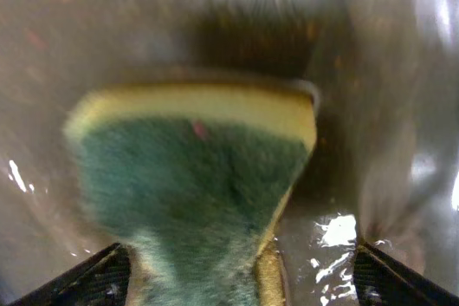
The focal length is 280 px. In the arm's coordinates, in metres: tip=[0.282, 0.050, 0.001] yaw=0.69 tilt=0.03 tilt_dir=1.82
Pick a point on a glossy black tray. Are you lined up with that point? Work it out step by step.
Glossy black tray: pixel (399, 130)
Going straight down, the gripper lands at: (240, 250)
Error right in the image: about 0.046 m
Error up in the image: about 0.044 m
Image right, in the arm's axes = (cos(yaw), sin(yaw)) = (cos(0.69), sin(0.69)) = (0.771, 0.637)
Image up, in the arm's axes = (-sin(yaw), cos(yaw)) = (-0.637, 0.771)
Move = error right * image right + error up * image up = 0.046 * (0.771, 0.637) + 0.044 * (-0.637, 0.771) = (0.007, 0.063) m
Target = tip + move = (0.282, 0.050) + (0.007, 0.063) = (0.289, 0.113) m
Distance to move = sqrt(0.007^2 + 0.063^2) = 0.063 m
Lined up (within 0.02 m)? 0.063 >= 0.02, so no
